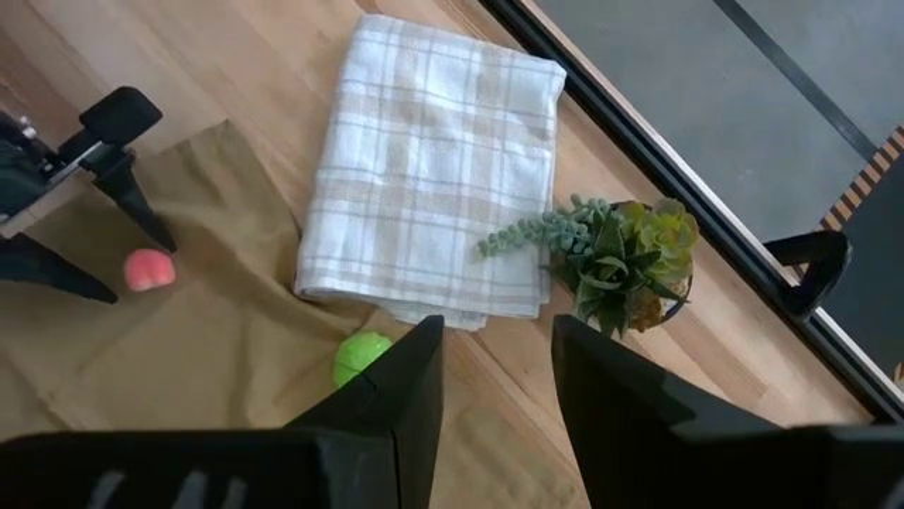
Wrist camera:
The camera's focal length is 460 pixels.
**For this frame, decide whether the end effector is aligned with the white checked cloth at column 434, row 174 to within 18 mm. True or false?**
false

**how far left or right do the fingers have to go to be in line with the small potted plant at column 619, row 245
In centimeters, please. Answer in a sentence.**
Lining my fingers up with the small potted plant at column 619, row 245 takes a sideways move of 10.4 cm to the right.

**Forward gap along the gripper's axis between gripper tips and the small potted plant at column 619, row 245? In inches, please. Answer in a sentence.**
Counting only the direction the gripper points, the small potted plant at column 619, row 245 is ahead of the jaw tips by 8.4 in.

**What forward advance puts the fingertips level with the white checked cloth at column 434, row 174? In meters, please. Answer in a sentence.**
The white checked cloth at column 434, row 174 lies ahead of the gripper tips, along the gripper axis, by 0.291 m.

